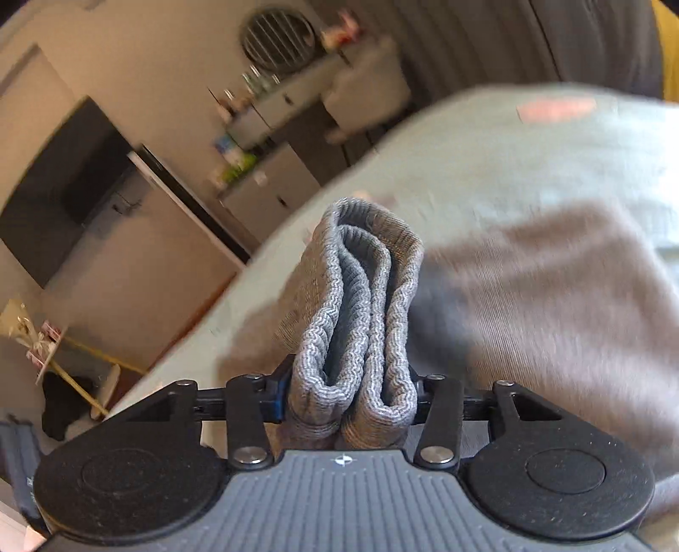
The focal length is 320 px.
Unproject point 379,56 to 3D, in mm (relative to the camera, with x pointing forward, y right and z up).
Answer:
(1076, 143, 990)

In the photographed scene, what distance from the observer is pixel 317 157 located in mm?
1505

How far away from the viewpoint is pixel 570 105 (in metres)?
0.35

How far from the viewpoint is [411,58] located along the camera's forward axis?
4.222 ft

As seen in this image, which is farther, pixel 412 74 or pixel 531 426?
pixel 412 74

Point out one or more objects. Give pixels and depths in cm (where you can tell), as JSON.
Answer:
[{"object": "dark screen", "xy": [64, 191]}, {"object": "pants", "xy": [552, 297], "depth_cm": 17.3}]

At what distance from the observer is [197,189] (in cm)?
153.7

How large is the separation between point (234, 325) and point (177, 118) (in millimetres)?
1513

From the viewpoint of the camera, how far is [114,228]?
4.788 ft

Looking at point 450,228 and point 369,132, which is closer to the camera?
point 450,228

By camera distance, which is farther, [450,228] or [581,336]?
[450,228]

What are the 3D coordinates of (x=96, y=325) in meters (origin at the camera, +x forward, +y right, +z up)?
(1.569, -1.601, -0.231)

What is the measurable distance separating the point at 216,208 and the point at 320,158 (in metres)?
0.61

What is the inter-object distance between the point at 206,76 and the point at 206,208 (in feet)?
2.54

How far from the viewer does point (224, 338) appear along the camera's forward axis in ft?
1.49

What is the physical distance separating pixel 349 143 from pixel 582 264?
5.083 feet

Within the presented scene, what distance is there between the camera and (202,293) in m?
1.84

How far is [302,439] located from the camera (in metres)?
0.10
